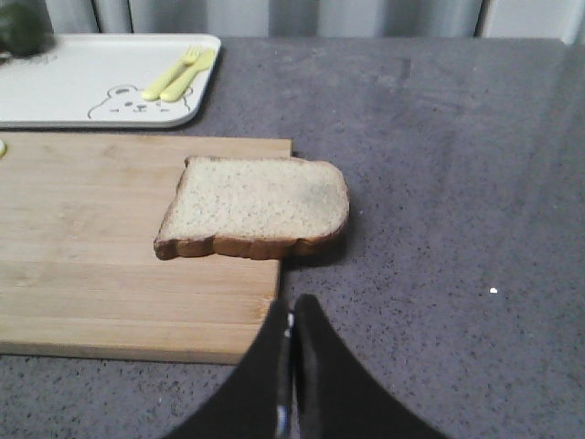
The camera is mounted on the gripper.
> which way do i move the gripper sideways to get away from the wooden cutting board at x=88, y=292?
right
> Quick one: is the bread right or left of the gripper in the frame?
left
> To drag the bread across to the wooden cutting board at x=88, y=292, does it go up or down in the image?
down
> Suppose the gripper extends 0.3 meters forward. Do the fingertips end up short of the point level with the bread? Write 1 for yes and 0 for no.
0
